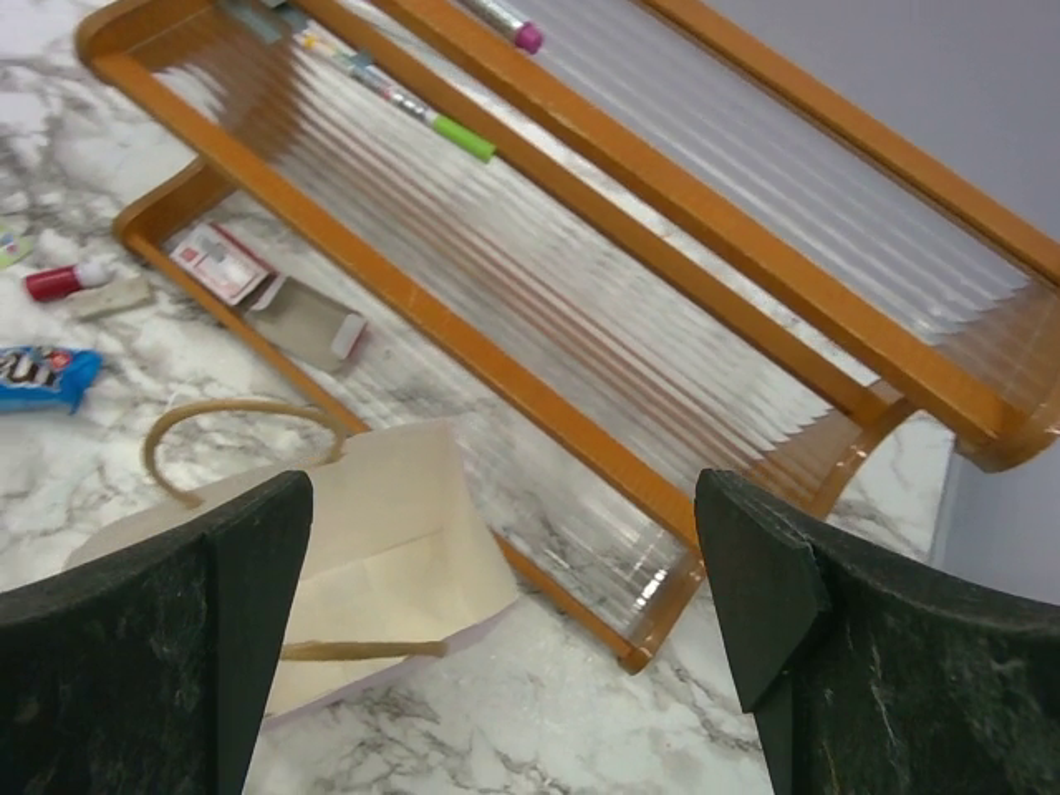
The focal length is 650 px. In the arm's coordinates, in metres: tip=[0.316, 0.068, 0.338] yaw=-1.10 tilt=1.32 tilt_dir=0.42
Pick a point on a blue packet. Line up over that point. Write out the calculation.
Blue packet: at (42, 376)
Going straight down, the gripper lands at: (440, 626)
Error right in the image ≈ -0.269 m
Error up in the image ≈ 0.152 m
Image right, in the arm's axes = (cos(yaw), sin(yaw)) = (cos(-1.10), sin(-1.10)) = (0.454, -0.891)
Image up, in the arm's axes = (-sin(yaw), cos(yaw)) = (0.891, 0.454)
Move = error right · image right + error up · image up = -0.269 · (0.454, -0.891) + 0.152 · (0.891, 0.454) = (0.013, 0.309) m
New position = tip + move = (0.316, 0.068) + (0.013, 0.309) = (0.329, 0.377) m
Length of the move = √(0.013² + 0.309²) = 0.309 m
Lined up already (within 0.02 m)? 0.309 ≥ 0.02, so no
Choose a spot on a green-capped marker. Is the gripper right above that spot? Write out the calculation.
Green-capped marker: at (448, 128)
Going straight down, the gripper lands at: (440, 626)
Error right in the image ≈ -0.014 m
Error up in the image ≈ 0.270 m
Image right, in the arm's axes = (cos(yaw), sin(yaw)) = (cos(-1.10), sin(-1.10)) = (0.454, -0.891)
Image up, in the arm's axes = (-sin(yaw), cos(yaw)) = (0.891, 0.454)
Move = error right · image right + error up · image up = -0.014 · (0.454, -0.891) + 0.270 · (0.891, 0.454) = (0.234, 0.135) m
New position = tip + move = (0.316, 0.068) + (0.234, 0.135) = (0.550, 0.203) m
Length of the move = √(0.234² + 0.135²) = 0.270 m
Lined up (within 0.02 m)? 0.270 ≥ 0.02, so no
